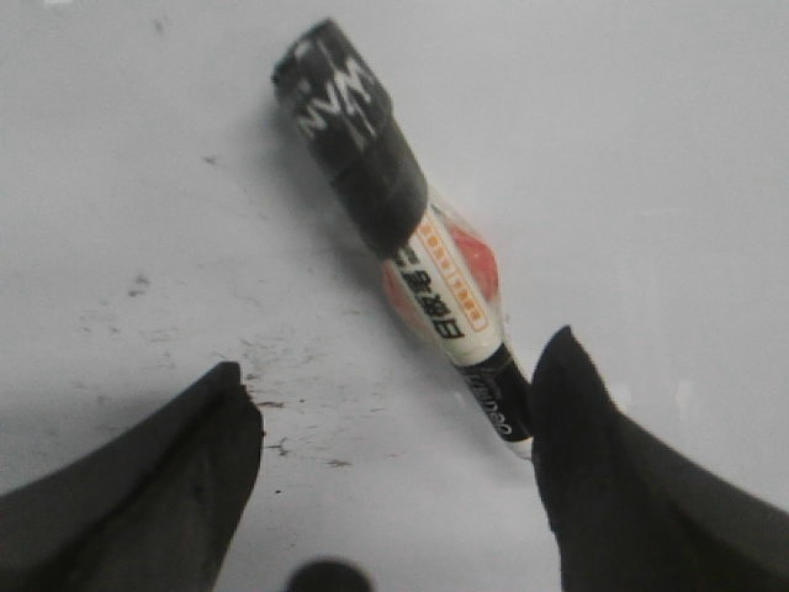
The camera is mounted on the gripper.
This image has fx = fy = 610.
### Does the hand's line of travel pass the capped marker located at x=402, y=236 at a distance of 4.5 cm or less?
yes

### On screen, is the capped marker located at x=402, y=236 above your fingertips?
Yes.

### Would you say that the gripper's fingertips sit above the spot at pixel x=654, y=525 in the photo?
Yes.

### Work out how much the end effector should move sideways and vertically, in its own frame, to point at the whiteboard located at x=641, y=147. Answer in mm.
Shift 63 mm right and 47 mm up.

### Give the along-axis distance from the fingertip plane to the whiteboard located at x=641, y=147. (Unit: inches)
2 in ahead.

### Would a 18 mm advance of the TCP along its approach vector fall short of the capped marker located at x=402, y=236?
yes

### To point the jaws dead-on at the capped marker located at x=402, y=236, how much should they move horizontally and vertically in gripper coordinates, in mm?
It's 2 mm right and 32 mm up.

